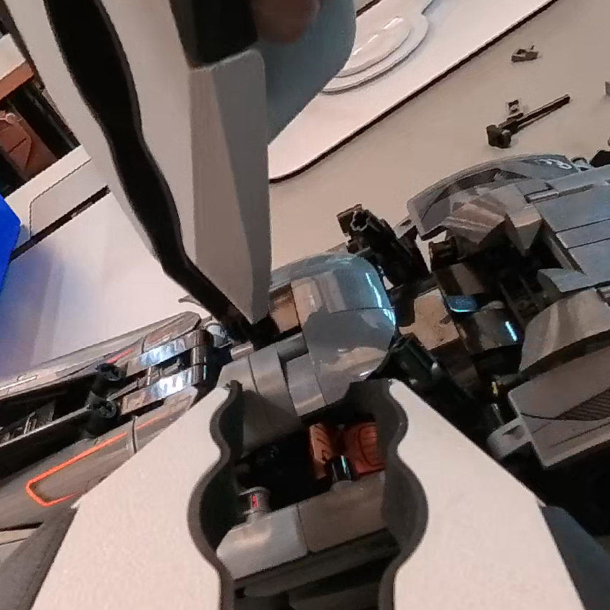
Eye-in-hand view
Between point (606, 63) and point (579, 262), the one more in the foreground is point (579, 262).
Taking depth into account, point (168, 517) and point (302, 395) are 6.6 centimetres apart.
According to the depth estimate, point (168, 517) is 8.6 centimetres from the camera.
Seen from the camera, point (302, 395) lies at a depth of 14.8 centimetres.
